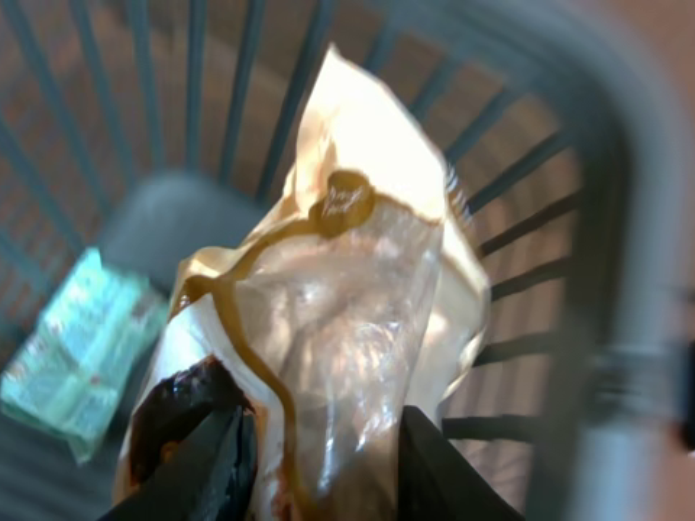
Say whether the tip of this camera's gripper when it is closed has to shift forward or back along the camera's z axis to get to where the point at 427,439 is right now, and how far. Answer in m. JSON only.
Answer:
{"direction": "back", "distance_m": 0.017}

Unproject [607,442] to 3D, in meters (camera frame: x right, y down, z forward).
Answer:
(0.077, 0.054, 0.144)

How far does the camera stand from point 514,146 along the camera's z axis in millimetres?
238

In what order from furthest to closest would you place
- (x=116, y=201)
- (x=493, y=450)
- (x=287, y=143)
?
1. (x=116, y=201)
2. (x=287, y=143)
3. (x=493, y=450)

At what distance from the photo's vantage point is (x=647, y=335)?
0.502 feet

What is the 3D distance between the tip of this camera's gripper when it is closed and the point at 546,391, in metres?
0.110

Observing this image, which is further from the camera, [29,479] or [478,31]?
[29,479]

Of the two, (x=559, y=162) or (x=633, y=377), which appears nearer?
(x=633, y=377)

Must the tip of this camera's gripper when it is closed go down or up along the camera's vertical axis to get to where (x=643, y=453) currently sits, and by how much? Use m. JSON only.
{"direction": "down", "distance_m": 0.024}

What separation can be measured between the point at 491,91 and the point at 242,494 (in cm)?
20.6

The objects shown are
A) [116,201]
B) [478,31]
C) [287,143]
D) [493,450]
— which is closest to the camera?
[493,450]

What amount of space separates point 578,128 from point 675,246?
67mm

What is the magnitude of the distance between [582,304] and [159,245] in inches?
12.23

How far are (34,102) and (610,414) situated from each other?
0.905 ft

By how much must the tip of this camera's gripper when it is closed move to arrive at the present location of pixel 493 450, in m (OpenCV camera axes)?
(0.062, 0.039, 0.088)

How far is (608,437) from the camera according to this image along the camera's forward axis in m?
0.144

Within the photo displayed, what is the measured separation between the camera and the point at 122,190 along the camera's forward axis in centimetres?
34.8

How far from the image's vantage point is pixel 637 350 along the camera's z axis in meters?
0.151

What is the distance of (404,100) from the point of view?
0.823 ft

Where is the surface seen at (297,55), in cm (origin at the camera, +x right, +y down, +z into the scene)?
(-2.7, -10.9, 24.9)

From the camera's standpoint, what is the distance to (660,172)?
0.588 ft

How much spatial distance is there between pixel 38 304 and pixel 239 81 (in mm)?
204

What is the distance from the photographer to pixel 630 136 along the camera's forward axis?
7.44 inches

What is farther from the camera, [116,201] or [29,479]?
[116,201]

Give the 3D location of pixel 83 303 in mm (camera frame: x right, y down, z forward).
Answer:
(-188, 30, 322)

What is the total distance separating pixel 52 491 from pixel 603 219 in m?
0.356

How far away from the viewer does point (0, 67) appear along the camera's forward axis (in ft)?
0.635
